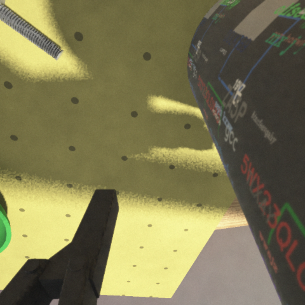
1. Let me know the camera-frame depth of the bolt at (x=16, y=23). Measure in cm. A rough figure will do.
About 10 centimeters.
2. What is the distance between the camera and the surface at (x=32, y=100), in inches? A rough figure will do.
About 5 inches.
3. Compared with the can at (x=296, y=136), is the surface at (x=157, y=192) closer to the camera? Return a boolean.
False
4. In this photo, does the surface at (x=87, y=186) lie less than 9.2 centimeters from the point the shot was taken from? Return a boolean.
False
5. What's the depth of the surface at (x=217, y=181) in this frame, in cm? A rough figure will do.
About 16 centimeters.
